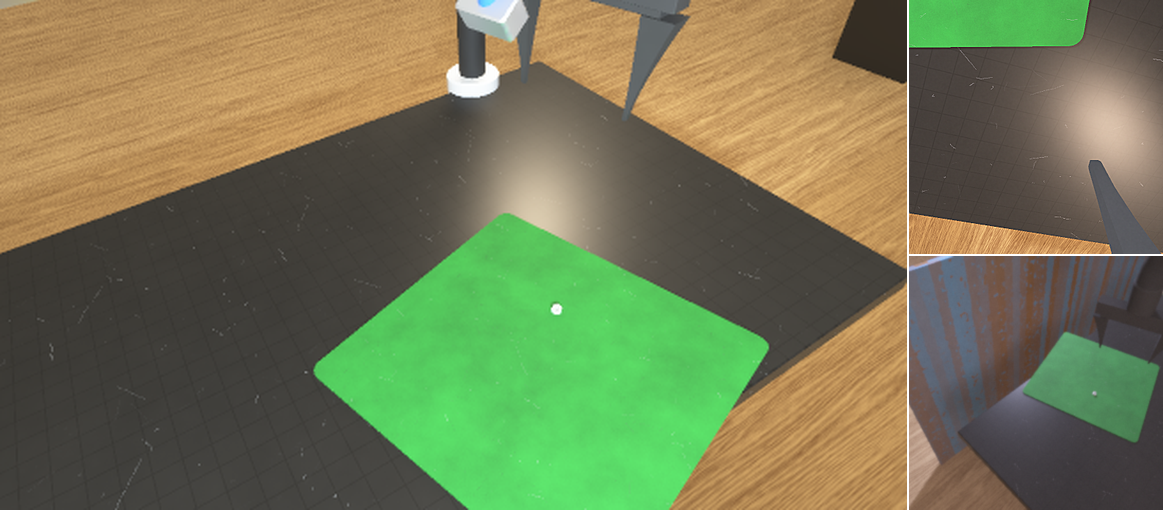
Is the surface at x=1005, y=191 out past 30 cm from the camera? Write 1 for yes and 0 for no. 1
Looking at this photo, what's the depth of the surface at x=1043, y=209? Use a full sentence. The image puts the surface at x=1043, y=209 at a depth of 50.4 cm.
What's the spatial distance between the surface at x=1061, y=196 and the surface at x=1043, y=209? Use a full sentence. The straight-line distance between the surface at x=1061, y=196 and the surface at x=1043, y=209 is 3.4 cm.
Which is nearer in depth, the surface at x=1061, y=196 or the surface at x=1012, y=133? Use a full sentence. Between the surface at x=1012, y=133 and the surface at x=1061, y=196, the nearer to the camera turns out to be the surface at x=1012, y=133.
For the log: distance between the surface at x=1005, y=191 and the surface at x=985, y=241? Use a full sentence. A straight line from the surface at x=1005, y=191 to the surface at x=985, y=241 would be 143.1 cm long.
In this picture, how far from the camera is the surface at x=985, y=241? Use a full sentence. The surface at x=985, y=241 appears at a camera distance of 179.3 cm.
